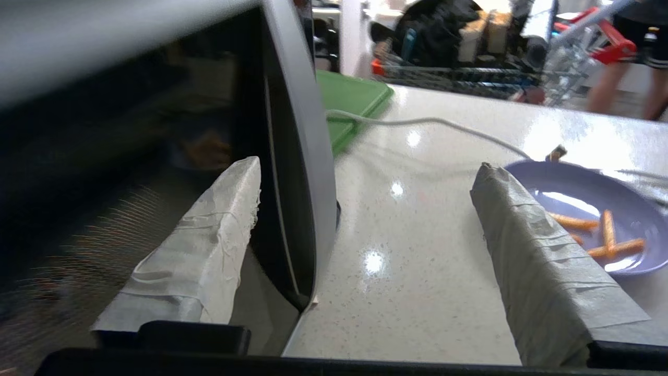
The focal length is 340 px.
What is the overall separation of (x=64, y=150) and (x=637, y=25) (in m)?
2.27

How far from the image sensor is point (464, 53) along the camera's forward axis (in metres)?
1.05

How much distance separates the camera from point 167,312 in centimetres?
6.8

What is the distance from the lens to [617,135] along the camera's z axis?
58.2 cm

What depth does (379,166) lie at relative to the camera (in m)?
0.51

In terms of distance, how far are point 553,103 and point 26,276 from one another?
127.5 cm

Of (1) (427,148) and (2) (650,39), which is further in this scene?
(2) (650,39)

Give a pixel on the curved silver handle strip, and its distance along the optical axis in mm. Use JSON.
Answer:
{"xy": [319, 179], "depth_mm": 188}

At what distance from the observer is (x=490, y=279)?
0.35 meters

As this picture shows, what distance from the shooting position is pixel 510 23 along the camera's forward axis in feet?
3.45

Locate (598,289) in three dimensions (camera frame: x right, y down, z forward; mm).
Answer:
(58, 22, 73)

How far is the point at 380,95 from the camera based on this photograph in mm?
643

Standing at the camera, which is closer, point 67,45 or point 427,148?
point 67,45

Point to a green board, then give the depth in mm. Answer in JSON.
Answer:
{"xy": [354, 97], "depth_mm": 641}

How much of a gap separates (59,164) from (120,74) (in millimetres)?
31

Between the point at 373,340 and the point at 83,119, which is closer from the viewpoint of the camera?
the point at 83,119

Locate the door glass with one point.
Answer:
(130, 156)

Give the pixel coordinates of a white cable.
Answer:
(439, 120)

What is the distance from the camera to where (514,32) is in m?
1.02

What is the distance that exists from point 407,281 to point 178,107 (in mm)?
294

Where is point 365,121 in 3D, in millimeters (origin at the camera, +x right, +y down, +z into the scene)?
(52, -115, 569)
